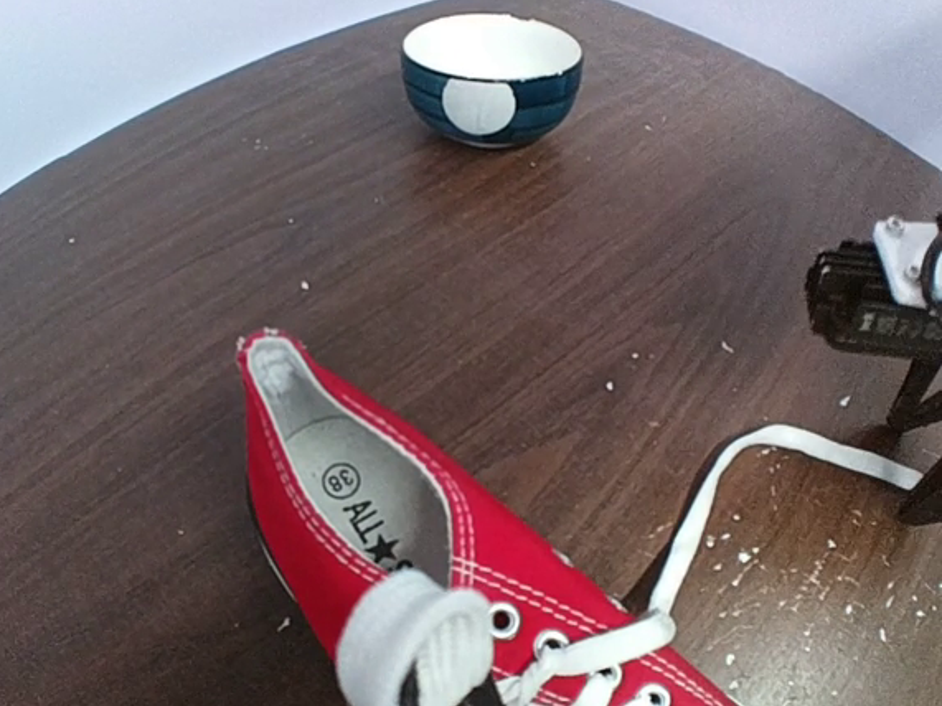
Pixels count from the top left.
Operator: How far must the fingertips go to be at the shoe at (x=438, y=602), in cm? Reply in plain English.
Robot: The straight-line distance between the gripper tips and the shoe at (x=438, y=602) is 1.8 centimetres.
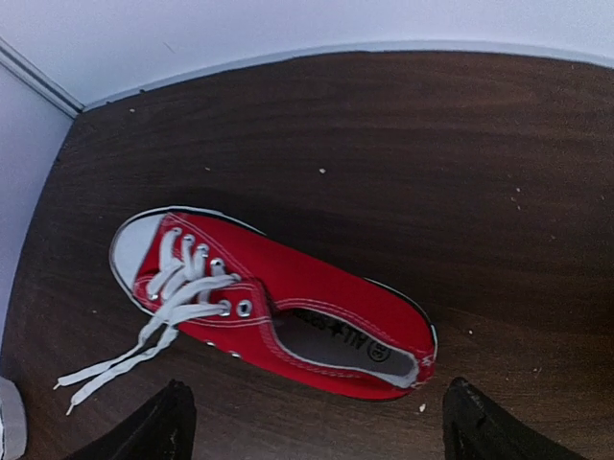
Operator: How far must the fingertips go to be at the red canvas sneaker at (x=331, y=330), in cm? Reply in plain English.
Robot: The straight-line distance between the gripper tips and the red canvas sneaker at (x=331, y=330) is 5.7 centimetres.
